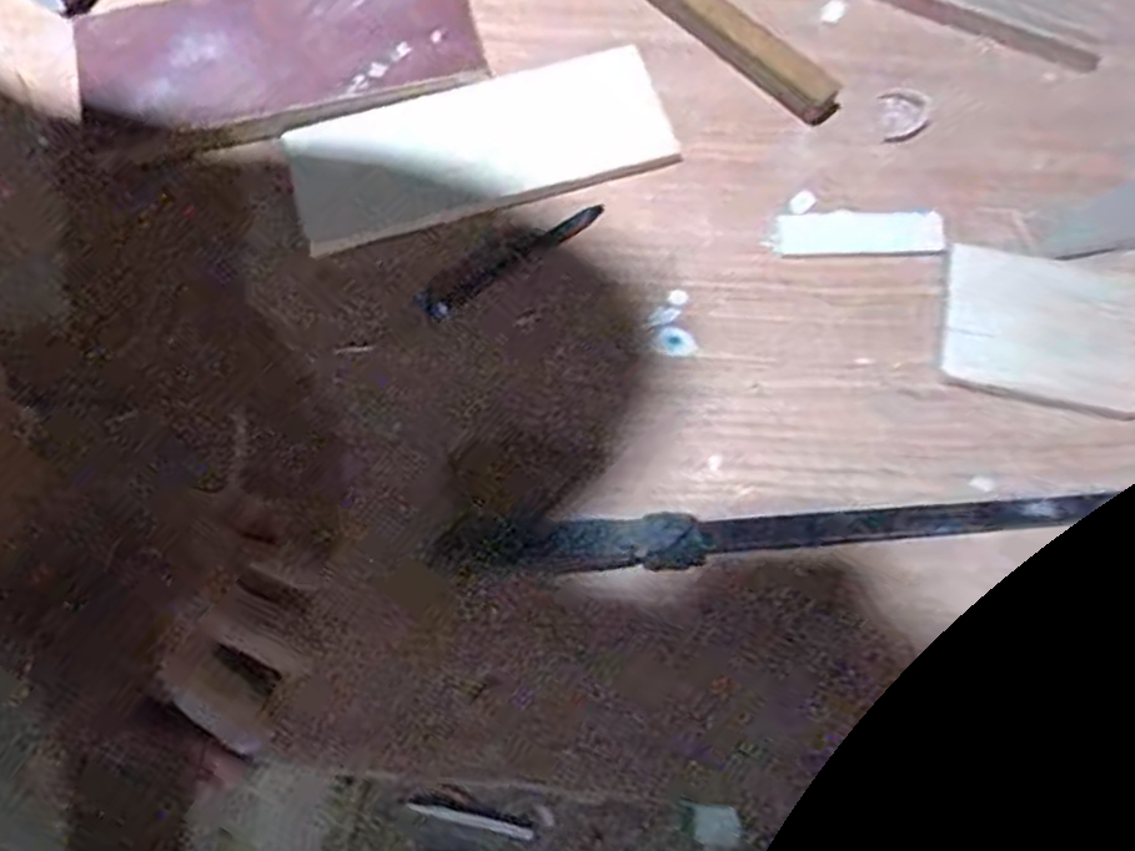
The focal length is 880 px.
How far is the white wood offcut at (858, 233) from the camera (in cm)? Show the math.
Opposite edges: (770, 233), (944, 230)
Actual span: about 8.5 cm
Apparent span = sqrt((944 - 770)^2 + (233 - 230)^2) = 174 px
Distance = focal length * actual span / apparent span = 880 * 8.5 / 174 = 43.0 cm
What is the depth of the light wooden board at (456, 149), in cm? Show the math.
Opposite edges: (293, 197), (661, 100)
Actual span: about 19.5 cm
Apparent span = sqrt((661 - 293)^2 + (197 - 100)^2) = 381 px
Distance = focal length * actual span / apparent span = 880 * 19.5 / 381 = 45.0 cm
